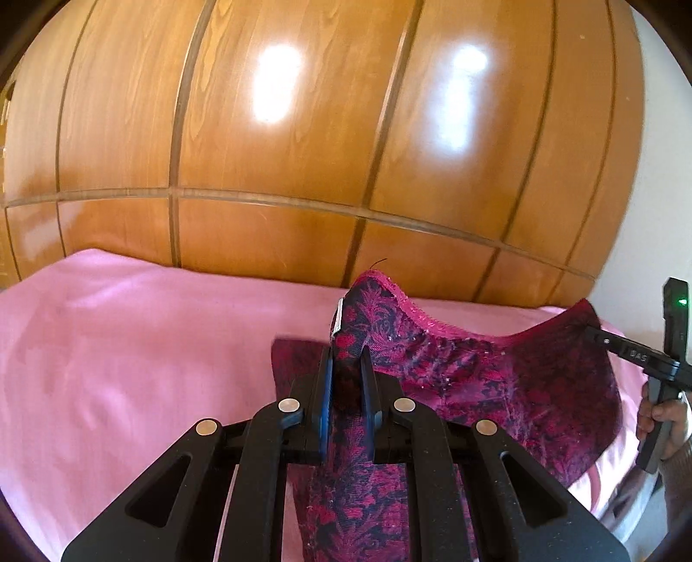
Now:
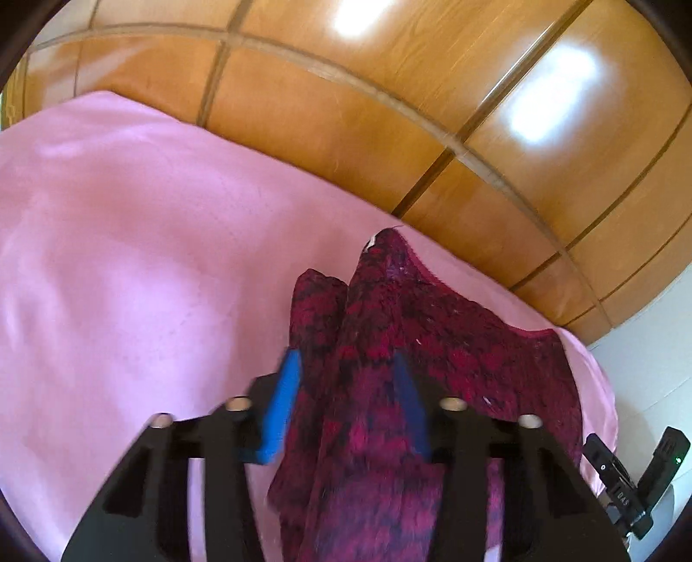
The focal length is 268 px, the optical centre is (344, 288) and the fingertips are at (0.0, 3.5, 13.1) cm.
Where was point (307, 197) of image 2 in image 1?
[271, 296]
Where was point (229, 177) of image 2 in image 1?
[210, 299]
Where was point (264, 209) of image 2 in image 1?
[241, 314]
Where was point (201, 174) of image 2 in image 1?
[192, 304]
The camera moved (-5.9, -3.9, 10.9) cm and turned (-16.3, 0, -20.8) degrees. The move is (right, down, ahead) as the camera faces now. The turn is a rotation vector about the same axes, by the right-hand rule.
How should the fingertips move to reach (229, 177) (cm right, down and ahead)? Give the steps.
In image 1: (210, 299)
Lens distortion: too large to triangulate
Depth ≈ 26.5 cm
Right of the camera ≈ -13.1 cm
Down from the camera ≈ -12.5 cm
Offset = (right, down, depth) − fingertips = (-13.1, -12.5, 26.5) − (0.0, 3.5, 13.1) = (-13.1, -16.0, 13.4) cm
Between the fingers? no
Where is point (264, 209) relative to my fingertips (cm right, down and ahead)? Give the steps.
In image 1: (241, 314)
Lens distortion: too large to triangulate
Depth ≈ 26.0 cm
Right of the camera ≈ -8.4 cm
Down from the camera ≈ -8.2 cm
Offset = (right, down, depth) − fingertips = (-8.4, -8.2, 26.0) − (0.0, 3.5, 13.1) = (-8.4, -11.7, 12.9) cm
Between the fingers? no
